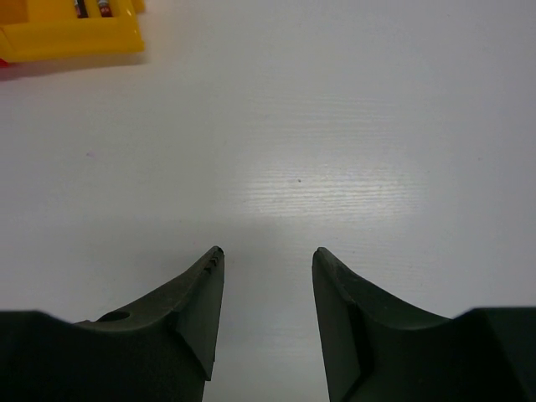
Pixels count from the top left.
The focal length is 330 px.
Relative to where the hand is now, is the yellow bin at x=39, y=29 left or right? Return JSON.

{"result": "left"}

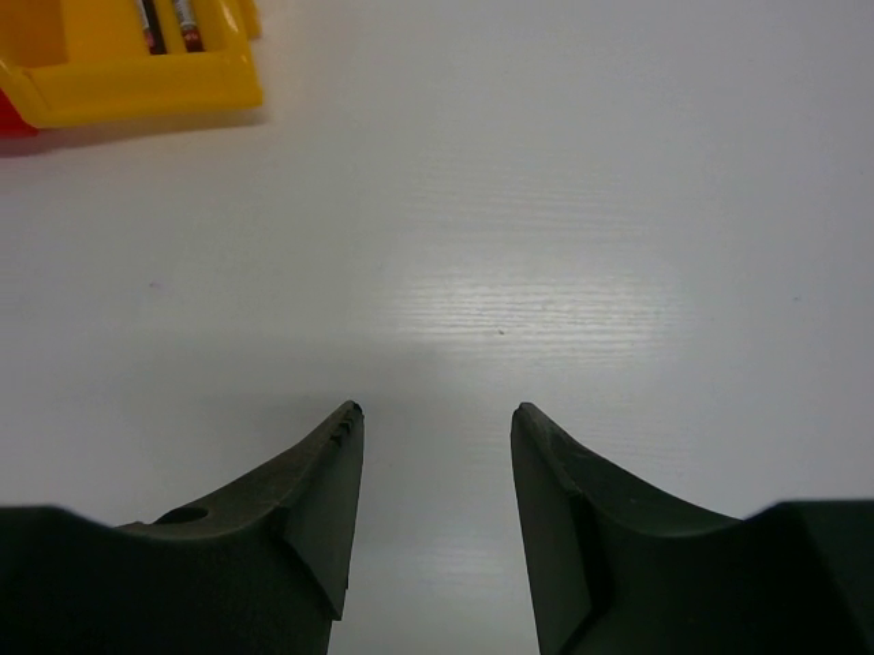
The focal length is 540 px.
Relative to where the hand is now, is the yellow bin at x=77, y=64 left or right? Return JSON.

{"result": "left"}

